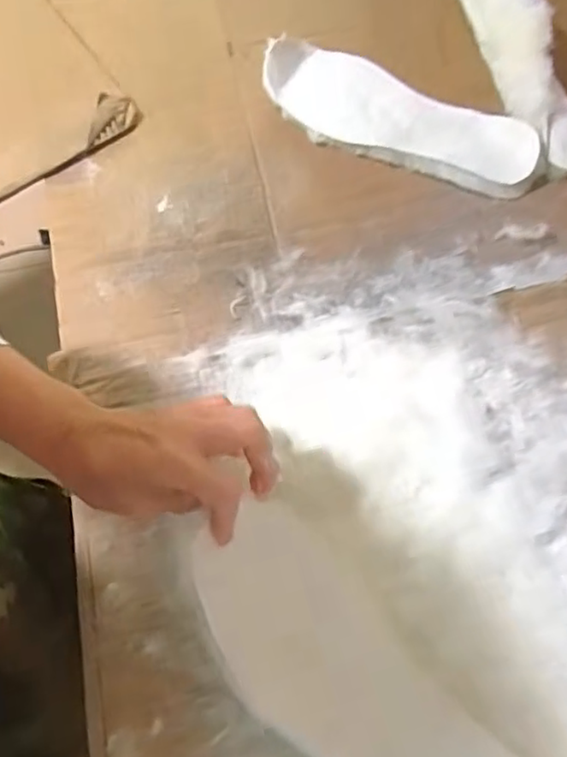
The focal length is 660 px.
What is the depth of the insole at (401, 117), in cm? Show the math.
Edges: (261, 75), (540, 164)
True size ≈ 25.8 cm
Size in the image = √((540 - 261)² + (164 - 75)²) = 293 px
Depth = focal length · true size / size in the image = 660 · 25.8 / 293 = 58.1 cm
